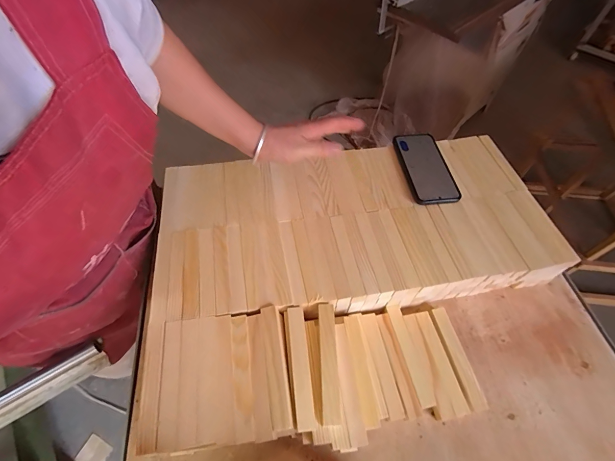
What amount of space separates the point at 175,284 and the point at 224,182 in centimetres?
19.8

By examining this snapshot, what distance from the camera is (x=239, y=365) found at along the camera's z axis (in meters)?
0.381

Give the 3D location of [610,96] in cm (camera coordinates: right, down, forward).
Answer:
(108.2, -48.1, 112.8)

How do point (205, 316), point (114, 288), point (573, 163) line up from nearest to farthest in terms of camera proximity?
1. point (205, 316)
2. point (114, 288)
3. point (573, 163)

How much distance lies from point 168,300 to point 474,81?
5.451ft

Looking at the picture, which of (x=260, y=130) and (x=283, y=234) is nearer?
(x=260, y=130)

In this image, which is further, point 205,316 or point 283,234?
point 283,234

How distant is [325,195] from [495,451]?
42.2 cm

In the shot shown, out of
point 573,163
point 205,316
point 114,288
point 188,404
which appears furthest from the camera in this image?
point 573,163

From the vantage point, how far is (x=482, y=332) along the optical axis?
1.594 feet

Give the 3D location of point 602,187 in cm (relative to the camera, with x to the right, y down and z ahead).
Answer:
(143.7, -20.8, 153.8)

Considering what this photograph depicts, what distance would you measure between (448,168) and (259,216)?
34.4 cm

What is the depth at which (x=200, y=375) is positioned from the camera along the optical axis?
14.82 inches

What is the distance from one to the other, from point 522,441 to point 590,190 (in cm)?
170.4

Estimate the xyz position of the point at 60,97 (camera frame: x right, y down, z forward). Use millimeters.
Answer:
(-157, -85, 201)

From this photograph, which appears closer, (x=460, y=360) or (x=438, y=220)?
(x=460, y=360)

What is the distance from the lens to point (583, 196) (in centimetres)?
160.8

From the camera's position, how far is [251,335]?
403 mm

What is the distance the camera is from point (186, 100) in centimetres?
41.2

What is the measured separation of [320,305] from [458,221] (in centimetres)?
26.8

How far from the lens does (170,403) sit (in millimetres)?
361

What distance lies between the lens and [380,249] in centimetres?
48.2

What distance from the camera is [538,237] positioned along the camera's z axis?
0.497 meters
